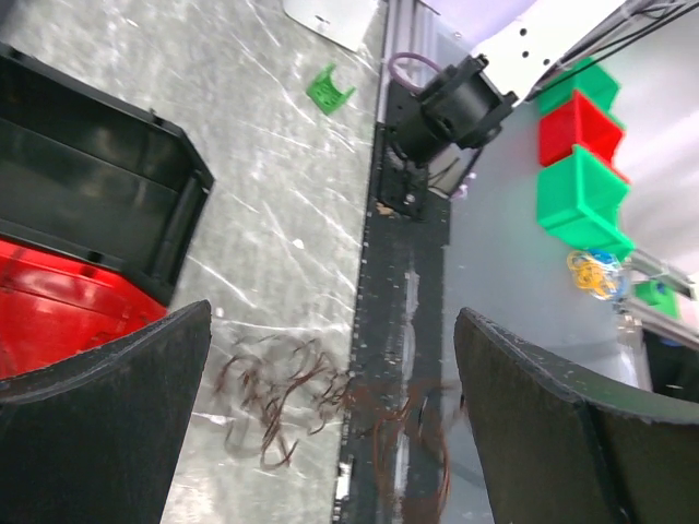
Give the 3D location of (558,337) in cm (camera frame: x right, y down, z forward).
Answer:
(30.1, 10.5, 60.8)

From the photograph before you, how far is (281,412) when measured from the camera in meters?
0.374

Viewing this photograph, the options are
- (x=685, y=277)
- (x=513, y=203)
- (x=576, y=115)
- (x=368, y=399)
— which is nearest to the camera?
(x=368, y=399)

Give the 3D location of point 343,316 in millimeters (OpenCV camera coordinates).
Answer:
(-5, 52, 435)

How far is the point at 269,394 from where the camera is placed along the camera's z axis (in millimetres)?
373

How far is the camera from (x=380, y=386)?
43.1 centimetres

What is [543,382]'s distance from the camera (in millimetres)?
82

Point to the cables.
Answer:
(274, 399)

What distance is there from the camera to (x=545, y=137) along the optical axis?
2.394 feet

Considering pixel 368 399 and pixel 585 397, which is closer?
pixel 585 397

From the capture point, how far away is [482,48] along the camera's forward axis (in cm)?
41.2

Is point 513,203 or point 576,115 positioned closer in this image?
point 513,203

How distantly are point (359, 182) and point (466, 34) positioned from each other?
16.07 inches

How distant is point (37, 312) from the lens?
0.981ft

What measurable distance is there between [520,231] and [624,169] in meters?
0.496

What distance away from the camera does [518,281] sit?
595mm

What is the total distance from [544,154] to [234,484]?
0.669 metres

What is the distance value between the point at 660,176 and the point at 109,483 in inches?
44.24
